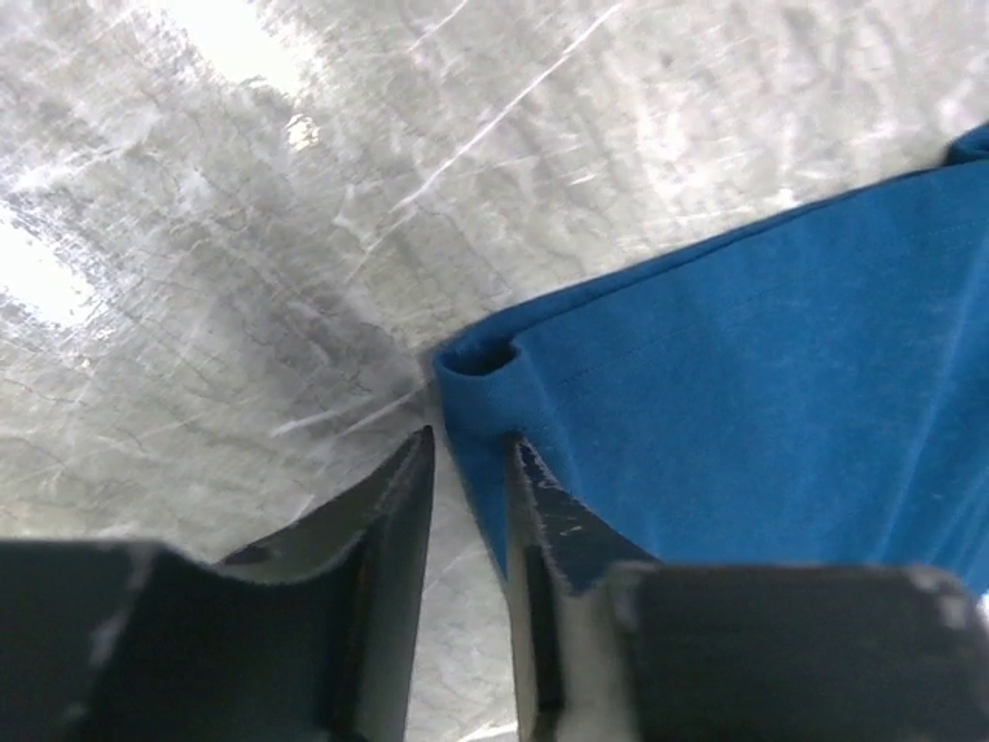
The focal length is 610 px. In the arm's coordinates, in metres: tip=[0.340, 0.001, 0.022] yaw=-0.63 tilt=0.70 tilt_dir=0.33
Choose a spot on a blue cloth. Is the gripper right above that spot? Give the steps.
Blue cloth: at (764, 394)
Going straight down, the gripper lands at: (454, 433)
Error right in the image ≈ 0.109 m
Error up in the image ≈ -0.005 m, after correcting for the viewing angle (in raw pixels, the point is above the landing spot)
Image right, in the arm's axes = (cos(yaw), sin(yaw)) = (cos(-0.63), sin(-0.63)) = (0.808, -0.589)
Image up, in the arm's axes = (-sin(yaw), cos(yaw)) = (0.589, 0.808)
Move = error right * image right + error up * image up = 0.109 * (0.808, -0.589) + (-0.005) * (0.589, 0.808) = (0.085, -0.068) m
Target = tip + move = (0.340, 0.001) + (0.085, -0.068) = (0.425, -0.067) m
Distance to move = sqrt(0.085^2 + (-0.068)^2) = 0.109 m
Lined up (within 0.02 m)? 0.109 >= 0.02, so no
